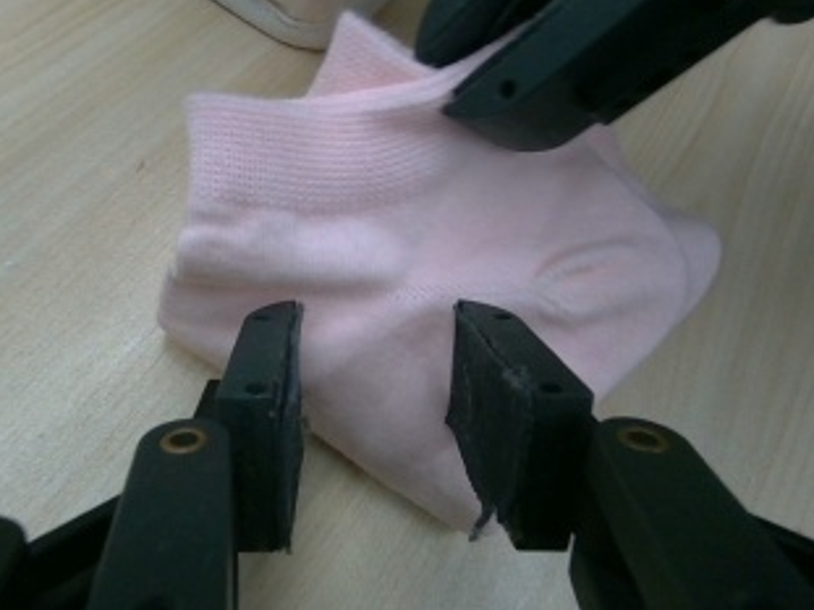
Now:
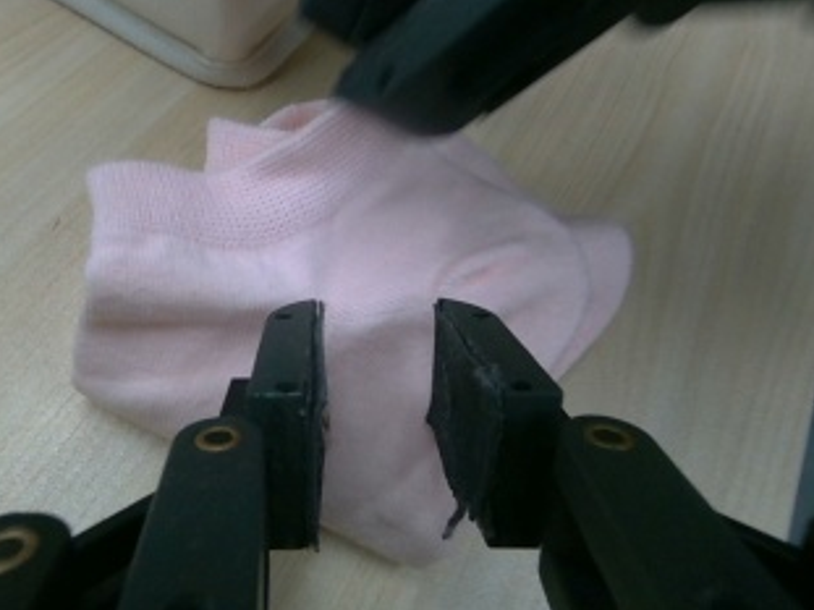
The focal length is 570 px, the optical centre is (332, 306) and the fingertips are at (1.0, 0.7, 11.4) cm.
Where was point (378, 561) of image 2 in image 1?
[427, 520]
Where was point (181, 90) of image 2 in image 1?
[262, 48]
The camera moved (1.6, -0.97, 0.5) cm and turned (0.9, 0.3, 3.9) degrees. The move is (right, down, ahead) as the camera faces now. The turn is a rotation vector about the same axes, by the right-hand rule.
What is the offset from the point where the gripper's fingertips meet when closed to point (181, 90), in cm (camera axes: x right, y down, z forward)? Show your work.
In image 1: (262, 48)
Lens distortion: small
With the camera's turn undone = (262, 48) rotated by (-0.9, -0.3, -3.9) degrees = (242, 64)
Shift in x = 242 - 181 = 61 px
Pixels from centre = 242 - 332 = -90 px
Depth = (focal length * move right - pixels from centre * move ahead) / shift = (570 * 1.6 - (-90) * 0.5) / 61 = (912 - (-45)) / 61 = 957 / 61 = 15.7 cm
Right of the camera = (x - centre x) * depth / focal length = (181 - 332) * 15.7 / 570 = -4.2 cm
Down from the camera = (y - centre y) * depth / focal length = (90 - 306) * 15.7 / 570 = -5.9 cm
From the fingertips = (right, down, depth) - fingertips = (-4.2, -5.9, 15.7) - (1.0, 0.7, 11.4) = (-5.2, -6.6, 4.3) cm
Between the fingers? no
